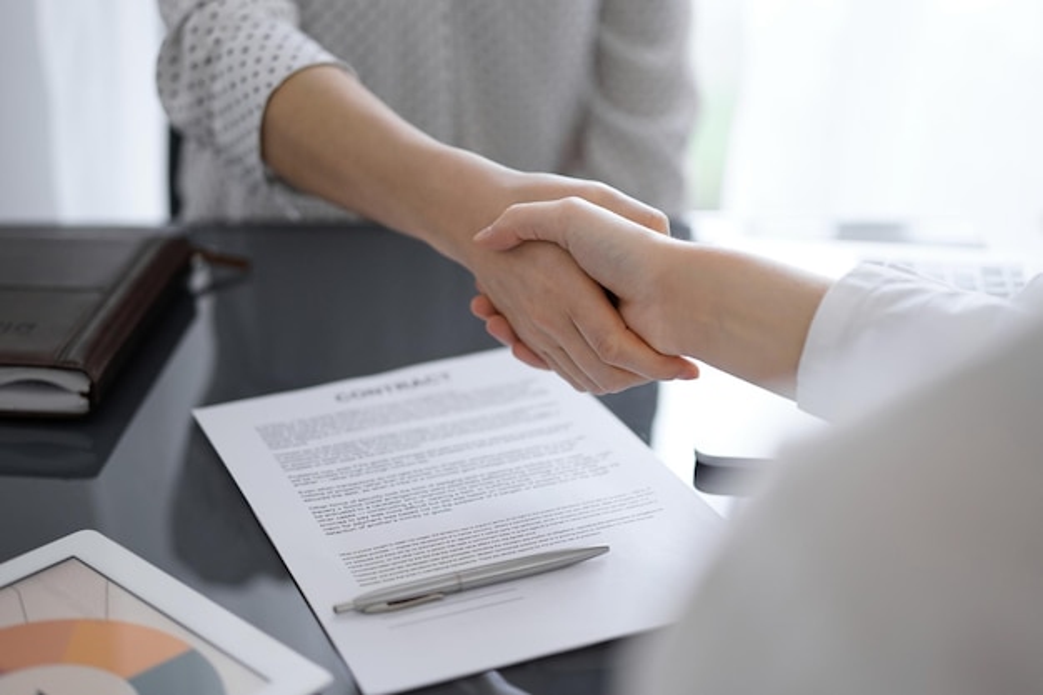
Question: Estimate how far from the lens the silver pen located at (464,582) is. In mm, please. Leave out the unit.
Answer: 860

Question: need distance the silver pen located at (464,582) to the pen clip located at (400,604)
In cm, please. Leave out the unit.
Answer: 3.3

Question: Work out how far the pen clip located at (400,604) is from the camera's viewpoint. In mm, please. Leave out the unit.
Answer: 851

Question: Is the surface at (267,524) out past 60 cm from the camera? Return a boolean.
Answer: true

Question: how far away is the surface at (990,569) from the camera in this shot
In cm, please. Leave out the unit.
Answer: 60.5

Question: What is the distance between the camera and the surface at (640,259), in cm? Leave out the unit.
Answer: 101.2

